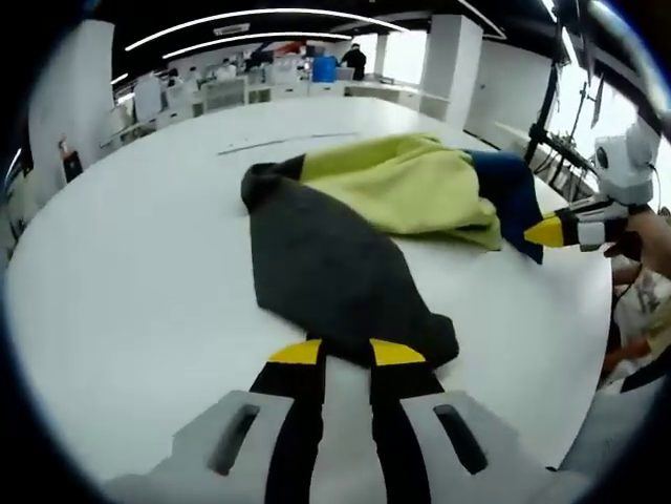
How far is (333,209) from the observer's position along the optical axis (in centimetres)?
19.3

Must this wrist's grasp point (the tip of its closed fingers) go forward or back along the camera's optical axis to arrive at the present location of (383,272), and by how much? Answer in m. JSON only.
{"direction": "forward", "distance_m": 0.028}

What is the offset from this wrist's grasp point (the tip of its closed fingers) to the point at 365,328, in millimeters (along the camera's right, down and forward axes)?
(15, -2, 3)

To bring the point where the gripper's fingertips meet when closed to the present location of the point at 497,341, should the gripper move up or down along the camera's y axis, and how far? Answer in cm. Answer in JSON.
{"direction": "down", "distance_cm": 2.0}

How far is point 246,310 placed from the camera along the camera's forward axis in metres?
0.138

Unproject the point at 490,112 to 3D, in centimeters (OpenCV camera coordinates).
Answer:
(303.5, -280.1, 326.8)

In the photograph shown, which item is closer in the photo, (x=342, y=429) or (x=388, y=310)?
(x=342, y=429)

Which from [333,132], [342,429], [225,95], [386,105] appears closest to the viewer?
[342,429]

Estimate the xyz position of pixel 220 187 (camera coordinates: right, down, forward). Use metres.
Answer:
(-0.160, -0.077, 0.248)

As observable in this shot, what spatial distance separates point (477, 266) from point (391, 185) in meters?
0.118

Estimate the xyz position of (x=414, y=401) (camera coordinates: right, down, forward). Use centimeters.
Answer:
(2.5, 5.4, 6.2)

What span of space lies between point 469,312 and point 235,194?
26.6 cm

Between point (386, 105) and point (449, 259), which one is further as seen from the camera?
point (386, 105)

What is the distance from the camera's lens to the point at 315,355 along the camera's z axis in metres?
0.094

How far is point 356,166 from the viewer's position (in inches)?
10.56

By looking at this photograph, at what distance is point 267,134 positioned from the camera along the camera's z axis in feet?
1.304

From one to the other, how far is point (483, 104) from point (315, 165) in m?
5.166

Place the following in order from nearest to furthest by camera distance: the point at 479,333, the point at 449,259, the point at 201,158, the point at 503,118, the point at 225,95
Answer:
the point at 479,333 → the point at 449,259 → the point at 201,158 → the point at 225,95 → the point at 503,118

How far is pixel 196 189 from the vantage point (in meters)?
0.244

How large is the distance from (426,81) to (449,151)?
181.74 inches

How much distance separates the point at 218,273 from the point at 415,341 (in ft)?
0.496

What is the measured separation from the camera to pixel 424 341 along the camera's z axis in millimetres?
115

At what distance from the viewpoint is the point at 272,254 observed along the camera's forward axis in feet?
0.556

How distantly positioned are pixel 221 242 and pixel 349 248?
0.117 metres

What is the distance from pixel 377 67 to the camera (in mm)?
4517

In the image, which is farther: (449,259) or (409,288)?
(449,259)

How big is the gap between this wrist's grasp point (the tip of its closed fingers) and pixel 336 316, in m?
0.013
